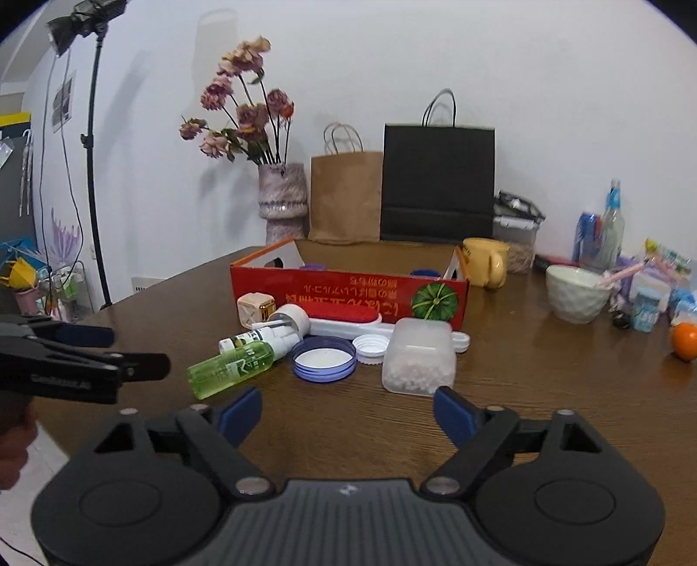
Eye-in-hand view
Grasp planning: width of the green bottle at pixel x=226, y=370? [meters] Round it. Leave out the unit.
0.03
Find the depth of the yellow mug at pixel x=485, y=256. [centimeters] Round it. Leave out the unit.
55
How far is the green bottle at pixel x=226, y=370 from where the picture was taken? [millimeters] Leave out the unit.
277
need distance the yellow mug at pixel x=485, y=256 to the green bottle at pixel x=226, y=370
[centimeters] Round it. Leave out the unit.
47
